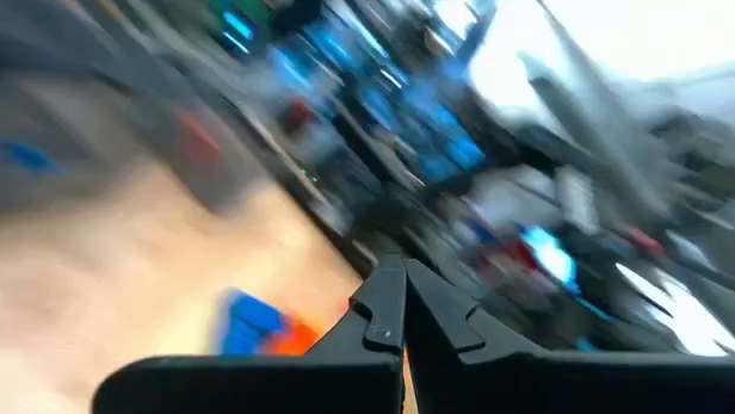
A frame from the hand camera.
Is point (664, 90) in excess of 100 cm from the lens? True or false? true
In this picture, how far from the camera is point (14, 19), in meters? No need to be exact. about 0.29 m
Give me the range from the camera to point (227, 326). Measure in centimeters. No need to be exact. about 34 cm
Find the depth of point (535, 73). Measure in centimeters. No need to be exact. about 323 cm
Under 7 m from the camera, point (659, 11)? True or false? true
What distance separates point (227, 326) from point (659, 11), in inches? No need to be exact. about 146 in
